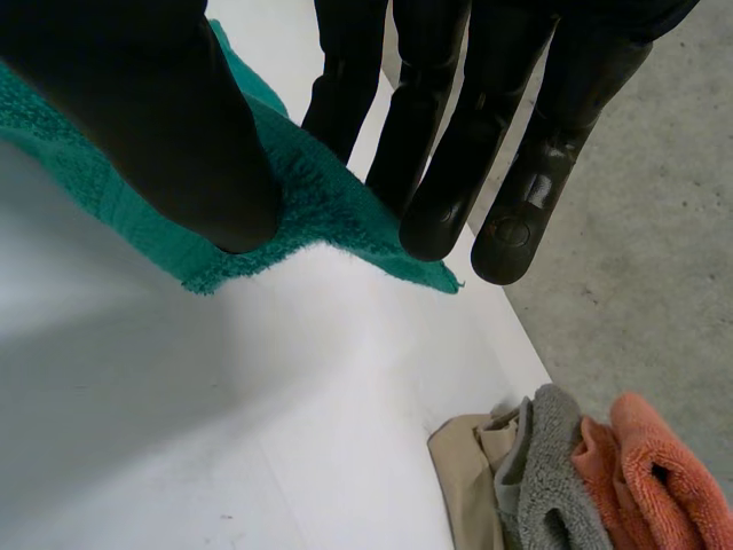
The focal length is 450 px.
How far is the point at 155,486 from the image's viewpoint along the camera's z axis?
0.191 m

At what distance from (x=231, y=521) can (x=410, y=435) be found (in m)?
0.165

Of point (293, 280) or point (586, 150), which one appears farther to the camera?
point (586, 150)

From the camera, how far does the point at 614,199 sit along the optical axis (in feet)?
2.008

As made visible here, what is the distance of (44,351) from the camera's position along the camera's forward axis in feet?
0.598

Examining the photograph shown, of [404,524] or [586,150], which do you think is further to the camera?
[586,150]

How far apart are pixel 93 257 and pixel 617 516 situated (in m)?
0.318

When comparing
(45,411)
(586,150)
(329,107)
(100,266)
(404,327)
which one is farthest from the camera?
(586,150)

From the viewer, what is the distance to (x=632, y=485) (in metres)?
0.254

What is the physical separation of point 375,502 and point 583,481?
0.430 feet

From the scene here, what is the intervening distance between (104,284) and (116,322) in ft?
0.064

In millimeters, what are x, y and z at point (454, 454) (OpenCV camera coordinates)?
(70, 141, 345)

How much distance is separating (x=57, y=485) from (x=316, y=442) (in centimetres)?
13.7

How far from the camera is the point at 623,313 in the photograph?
628mm

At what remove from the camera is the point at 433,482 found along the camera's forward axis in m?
0.337

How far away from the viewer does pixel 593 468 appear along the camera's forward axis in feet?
0.919

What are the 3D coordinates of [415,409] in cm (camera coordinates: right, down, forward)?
(4.2, 11.1, 36.3)

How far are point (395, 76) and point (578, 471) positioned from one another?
0.644 m

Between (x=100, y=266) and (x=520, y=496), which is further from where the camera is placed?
(x=520, y=496)

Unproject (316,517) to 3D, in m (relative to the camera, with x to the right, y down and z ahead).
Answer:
(-0.025, 0.135, 0.246)

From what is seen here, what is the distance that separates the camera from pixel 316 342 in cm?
31.1

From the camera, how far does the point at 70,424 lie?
0.583ft

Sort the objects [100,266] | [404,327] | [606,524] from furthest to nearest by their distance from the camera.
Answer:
[404,327]
[606,524]
[100,266]
